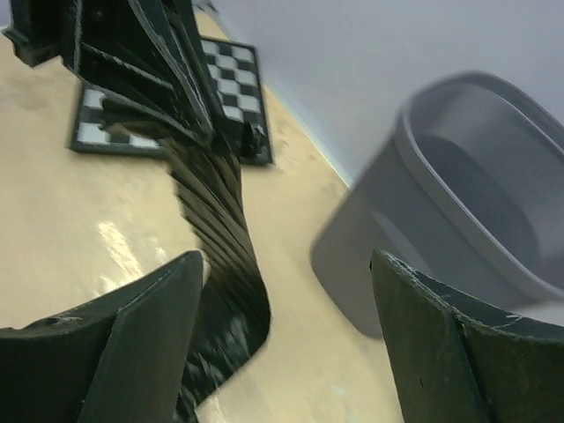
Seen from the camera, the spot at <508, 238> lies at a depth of 18.7 inches.
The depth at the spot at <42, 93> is 21.6 inches.
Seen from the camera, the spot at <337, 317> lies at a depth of 20.5 inches.
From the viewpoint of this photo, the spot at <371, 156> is 25.1 inches away.
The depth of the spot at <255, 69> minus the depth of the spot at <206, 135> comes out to 20.0 inches.
